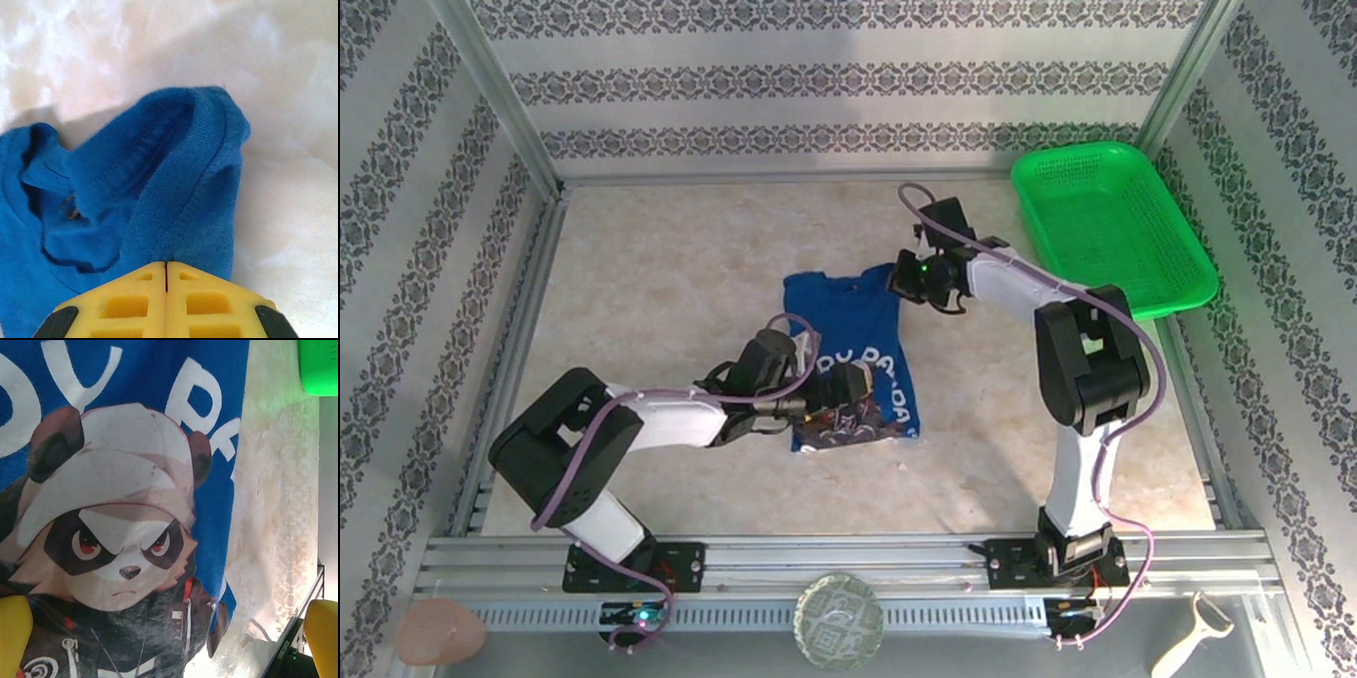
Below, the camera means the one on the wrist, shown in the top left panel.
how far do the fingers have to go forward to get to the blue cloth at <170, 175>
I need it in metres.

0.023 m along the approach axis.

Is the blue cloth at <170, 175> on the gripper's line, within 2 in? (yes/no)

yes

